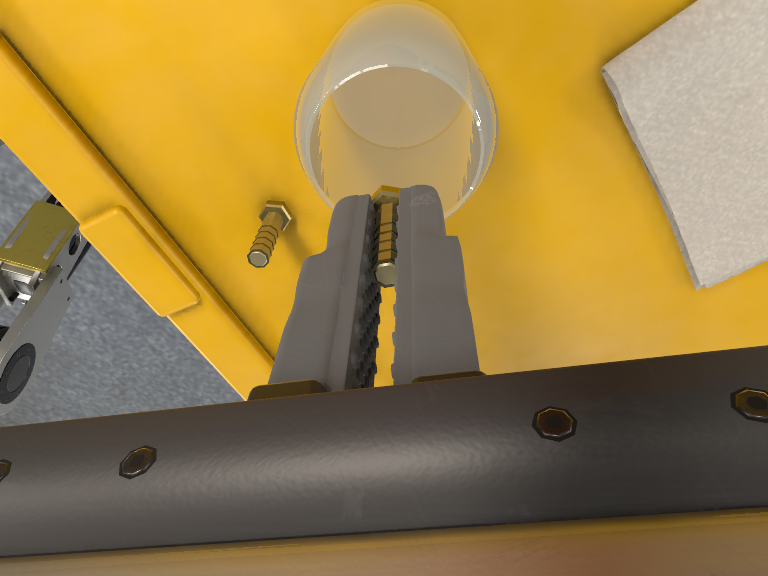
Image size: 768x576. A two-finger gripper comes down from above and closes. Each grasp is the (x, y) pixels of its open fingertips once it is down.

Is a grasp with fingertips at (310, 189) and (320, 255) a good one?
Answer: No

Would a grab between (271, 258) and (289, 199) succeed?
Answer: Yes

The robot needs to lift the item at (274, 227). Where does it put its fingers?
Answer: [[242, 212], [302, 237]]

